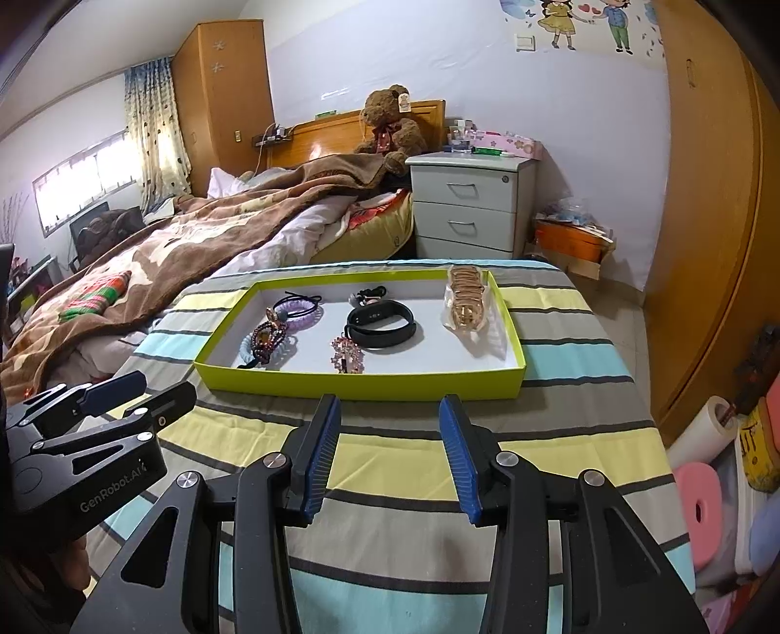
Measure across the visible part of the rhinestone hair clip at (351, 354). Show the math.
Actual size ≈ 2.7 cm
Opposite edges: (333, 355), (363, 354)
Apparent size = √((363 − 333)² + (355 − 354)²) = 30 px
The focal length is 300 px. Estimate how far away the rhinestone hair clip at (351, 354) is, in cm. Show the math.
Distance from the camera = focal length × actual size / apparent size = 300 × 2.7 / 30 = 27.0 cm
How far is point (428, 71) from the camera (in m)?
1.083
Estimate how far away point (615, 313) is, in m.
1.036
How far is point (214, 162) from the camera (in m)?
1.666
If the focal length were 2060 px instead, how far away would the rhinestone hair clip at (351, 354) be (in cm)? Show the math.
Distance from the camera = focal length × actual size / apparent size = 2060 × 2.7 / 30 = 185.4 cm
